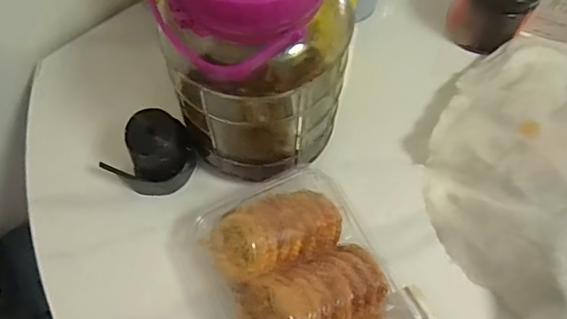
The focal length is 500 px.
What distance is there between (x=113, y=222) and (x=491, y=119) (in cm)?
42.9

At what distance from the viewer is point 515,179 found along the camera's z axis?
535 millimetres

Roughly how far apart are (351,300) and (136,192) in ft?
0.913

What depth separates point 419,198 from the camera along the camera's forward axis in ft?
1.835

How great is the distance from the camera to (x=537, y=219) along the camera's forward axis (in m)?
0.495

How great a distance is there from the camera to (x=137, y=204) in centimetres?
56.1

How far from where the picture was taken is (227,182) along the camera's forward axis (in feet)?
1.889

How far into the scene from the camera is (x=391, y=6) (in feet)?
2.368

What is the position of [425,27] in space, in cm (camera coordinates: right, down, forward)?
(19.0, -17.9, 70.5)

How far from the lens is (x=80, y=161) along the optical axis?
22.34 inches

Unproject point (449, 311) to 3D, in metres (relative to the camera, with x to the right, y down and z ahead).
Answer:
(0.169, 0.157, 0.521)

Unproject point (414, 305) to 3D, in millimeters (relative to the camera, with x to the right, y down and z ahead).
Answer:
(119, 136, 465)

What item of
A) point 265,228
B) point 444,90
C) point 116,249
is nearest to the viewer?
point 265,228

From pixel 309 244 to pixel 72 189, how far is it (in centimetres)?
28.4

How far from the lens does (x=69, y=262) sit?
53.0 centimetres

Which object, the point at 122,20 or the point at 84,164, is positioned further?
the point at 122,20

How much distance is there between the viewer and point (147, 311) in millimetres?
505

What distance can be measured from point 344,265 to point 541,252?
6.91 inches

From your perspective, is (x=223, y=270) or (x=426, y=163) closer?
(x=223, y=270)

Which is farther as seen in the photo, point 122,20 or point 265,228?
point 122,20

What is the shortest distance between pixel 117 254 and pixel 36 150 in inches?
6.26

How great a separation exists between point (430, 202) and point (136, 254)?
330mm

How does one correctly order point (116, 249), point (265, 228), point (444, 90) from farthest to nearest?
point (444, 90)
point (116, 249)
point (265, 228)
